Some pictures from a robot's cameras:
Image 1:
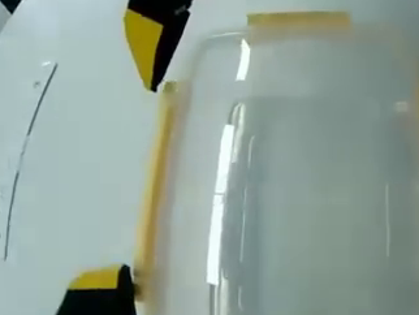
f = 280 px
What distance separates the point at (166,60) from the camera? It's about 12.7 centimeters away.
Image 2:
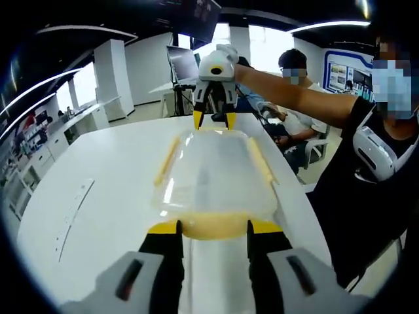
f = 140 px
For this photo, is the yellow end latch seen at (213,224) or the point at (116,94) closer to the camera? The yellow end latch seen at (213,224) is nearer the lens.
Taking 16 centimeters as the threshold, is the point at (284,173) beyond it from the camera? Yes
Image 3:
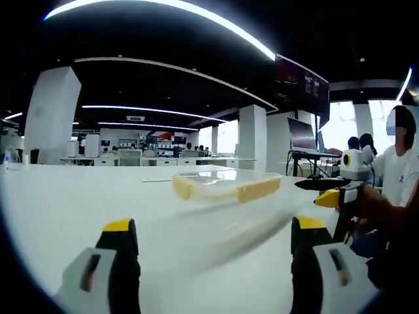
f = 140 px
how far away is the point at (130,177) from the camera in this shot Depth: 55.3 centimeters.
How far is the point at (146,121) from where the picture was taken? Looks like 542.9 centimeters.
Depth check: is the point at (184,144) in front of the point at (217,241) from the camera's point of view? No
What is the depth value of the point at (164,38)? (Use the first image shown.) The camera is 11.2 centimeters from the point at (164,38).
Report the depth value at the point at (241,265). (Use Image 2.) The depth is 15.5 centimeters.
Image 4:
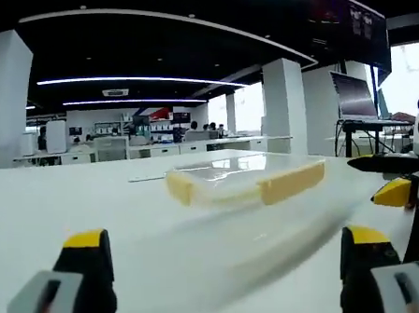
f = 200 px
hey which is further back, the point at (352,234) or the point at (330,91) It's the point at (330,91).
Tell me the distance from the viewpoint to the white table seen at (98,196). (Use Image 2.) It's about 26.2 centimeters away.
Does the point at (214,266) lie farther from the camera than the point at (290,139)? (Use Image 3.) No
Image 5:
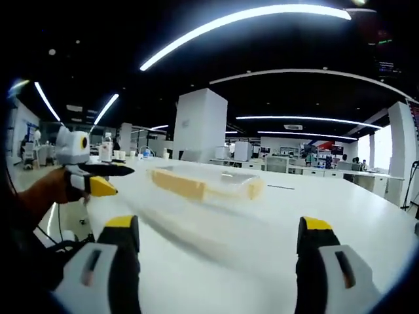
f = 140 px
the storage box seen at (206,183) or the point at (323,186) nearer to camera It looks like the storage box seen at (206,183) is nearer.
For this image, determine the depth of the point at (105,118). 465.3 centimeters or so.
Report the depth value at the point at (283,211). 26.0 centimeters.
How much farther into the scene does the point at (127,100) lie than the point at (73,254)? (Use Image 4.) Around 535.2 centimeters, I think.
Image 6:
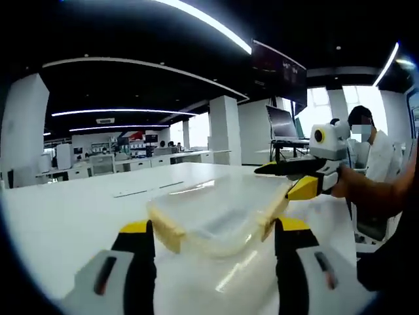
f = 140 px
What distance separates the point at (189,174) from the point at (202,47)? Looks like 261.8 centimeters.
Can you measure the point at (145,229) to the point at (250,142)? About 518.5 centimeters.
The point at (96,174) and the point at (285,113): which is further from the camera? The point at (96,174) is more distant.
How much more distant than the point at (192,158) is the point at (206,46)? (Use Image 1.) It's 4.0 centimeters farther away.
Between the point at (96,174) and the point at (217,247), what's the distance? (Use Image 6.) The distance is about 242.9 centimeters.
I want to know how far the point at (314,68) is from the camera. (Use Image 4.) It's about 433.1 centimeters away.
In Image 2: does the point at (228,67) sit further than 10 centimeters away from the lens Yes
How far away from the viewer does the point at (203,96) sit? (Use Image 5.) Around 339.2 centimeters.
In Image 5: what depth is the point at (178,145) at About 375.9 centimeters from the camera.
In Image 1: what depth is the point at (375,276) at The camera is 14.6 centimeters from the point at (375,276).
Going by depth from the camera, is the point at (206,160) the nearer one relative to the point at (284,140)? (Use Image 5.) Yes
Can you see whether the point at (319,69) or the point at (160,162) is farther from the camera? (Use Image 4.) The point at (319,69), I'd say.
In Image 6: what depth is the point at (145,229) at 8.2 centimeters or so.
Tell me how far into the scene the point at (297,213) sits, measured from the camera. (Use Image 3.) About 23.6 centimeters.
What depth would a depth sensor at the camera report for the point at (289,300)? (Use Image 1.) Its depth is about 16.3 centimeters.
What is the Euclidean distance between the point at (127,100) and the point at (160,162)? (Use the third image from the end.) Close to 533.1 centimeters.
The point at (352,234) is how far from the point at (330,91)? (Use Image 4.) My estimate is 521.0 centimeters.
